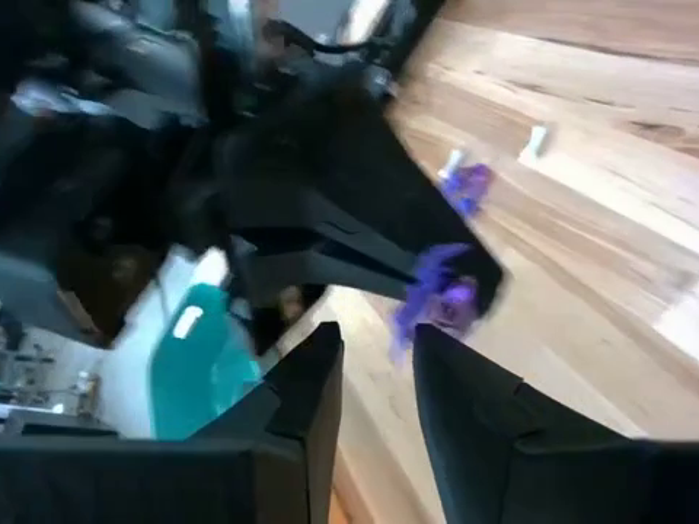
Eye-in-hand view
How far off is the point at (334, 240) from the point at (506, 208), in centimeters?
22.9 centimeters
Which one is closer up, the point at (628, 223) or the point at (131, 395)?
the point at (628, 223)
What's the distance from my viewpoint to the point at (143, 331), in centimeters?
322.5 centimeters
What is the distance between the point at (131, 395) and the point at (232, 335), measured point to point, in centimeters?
290.2 centimeters
